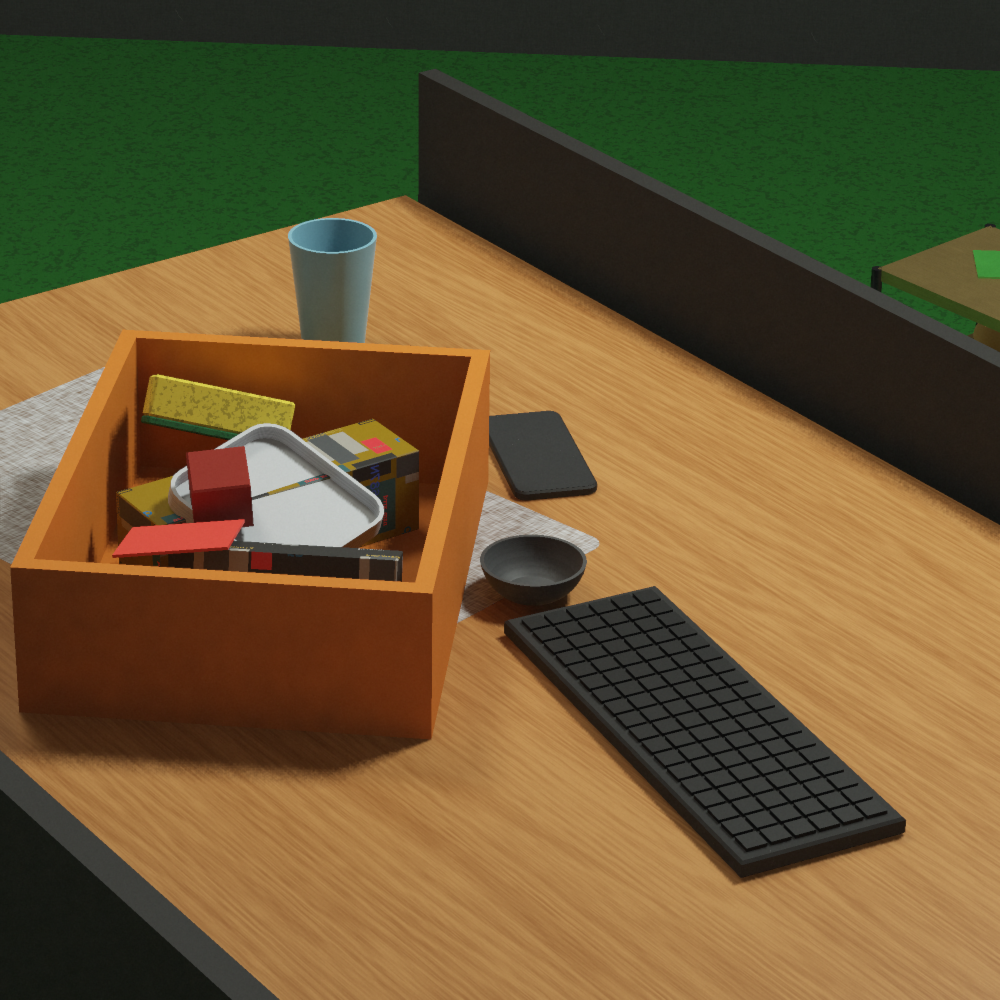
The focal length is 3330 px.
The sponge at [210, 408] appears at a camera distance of nine feet.
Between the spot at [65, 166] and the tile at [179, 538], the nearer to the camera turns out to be the tile at [179, 538].
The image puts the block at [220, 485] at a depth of eight feet.
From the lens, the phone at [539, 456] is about nine feet away.
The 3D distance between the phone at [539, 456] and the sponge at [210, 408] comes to one foot.
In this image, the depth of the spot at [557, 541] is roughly eight feet.
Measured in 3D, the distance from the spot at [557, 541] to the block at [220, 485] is one foot.
